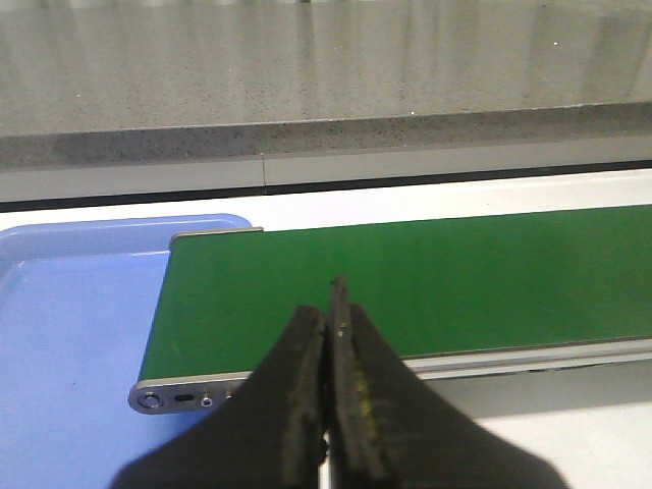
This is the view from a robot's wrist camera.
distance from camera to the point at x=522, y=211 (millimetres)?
573

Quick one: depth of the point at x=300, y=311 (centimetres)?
11.1

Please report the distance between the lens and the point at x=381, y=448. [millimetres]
63

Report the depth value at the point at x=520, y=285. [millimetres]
373

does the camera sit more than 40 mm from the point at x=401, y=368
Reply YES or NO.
YES

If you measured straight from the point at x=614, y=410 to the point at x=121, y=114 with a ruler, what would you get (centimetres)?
55.9

